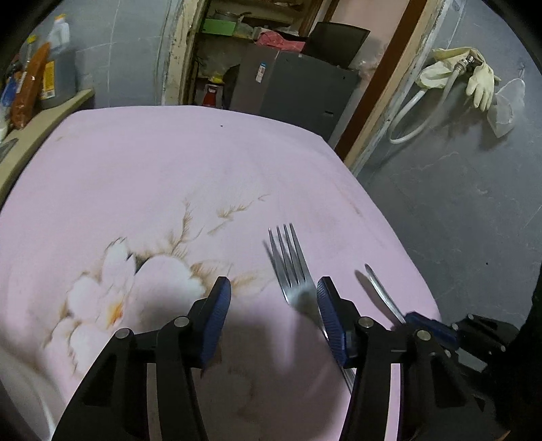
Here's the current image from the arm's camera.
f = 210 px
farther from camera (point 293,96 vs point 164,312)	Point 293,96
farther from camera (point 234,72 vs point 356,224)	Point 234,72
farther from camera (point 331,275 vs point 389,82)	Point 389,82
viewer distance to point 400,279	0.18 metres
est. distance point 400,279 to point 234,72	1.47 metres
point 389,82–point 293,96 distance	0.46 metres
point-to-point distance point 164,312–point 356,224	0.19 metres
